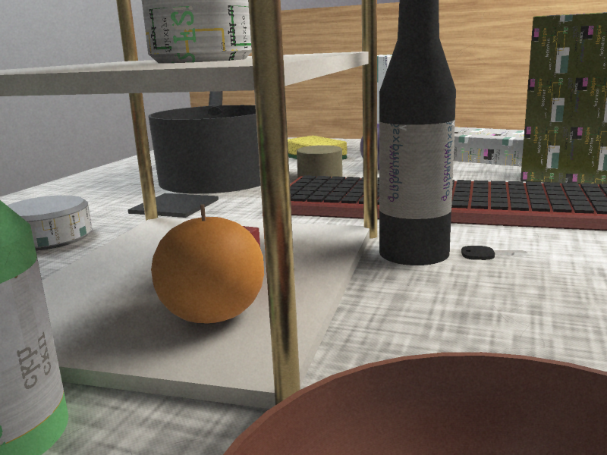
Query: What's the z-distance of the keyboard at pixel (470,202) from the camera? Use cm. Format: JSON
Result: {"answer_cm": 58.7}
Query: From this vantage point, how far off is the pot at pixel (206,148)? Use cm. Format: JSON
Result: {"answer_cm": 70.7}
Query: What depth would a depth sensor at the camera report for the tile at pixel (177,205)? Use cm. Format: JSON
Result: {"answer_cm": 66.0}
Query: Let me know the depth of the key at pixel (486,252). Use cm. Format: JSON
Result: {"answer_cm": 47.7}
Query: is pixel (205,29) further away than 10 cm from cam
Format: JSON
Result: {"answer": true}
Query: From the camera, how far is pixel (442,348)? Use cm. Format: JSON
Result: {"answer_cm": 33.8}
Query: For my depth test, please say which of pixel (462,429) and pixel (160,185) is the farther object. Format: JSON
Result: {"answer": "pixel (160,185)"}
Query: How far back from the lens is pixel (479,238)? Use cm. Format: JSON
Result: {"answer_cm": 52.1}
